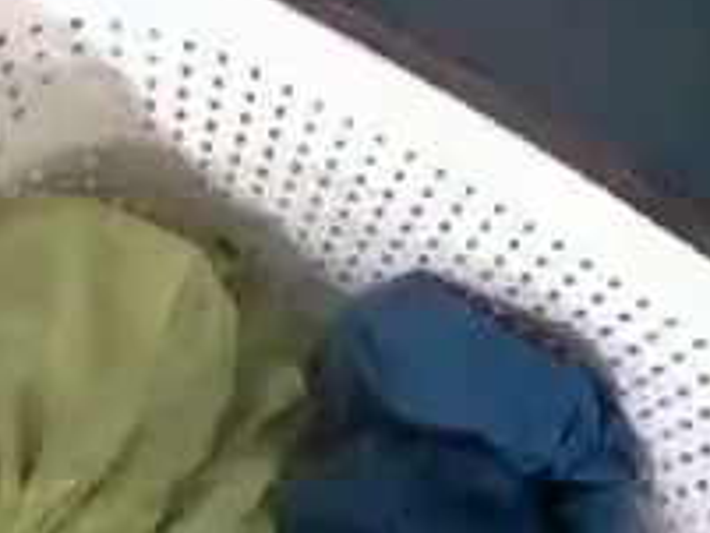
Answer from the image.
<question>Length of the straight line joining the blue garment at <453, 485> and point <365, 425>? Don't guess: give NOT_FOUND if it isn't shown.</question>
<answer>4.4cm</answer>
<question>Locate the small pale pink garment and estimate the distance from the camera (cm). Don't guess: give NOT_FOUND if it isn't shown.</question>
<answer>NOT_FOUND</answer>
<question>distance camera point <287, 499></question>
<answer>45.1cm</answer>
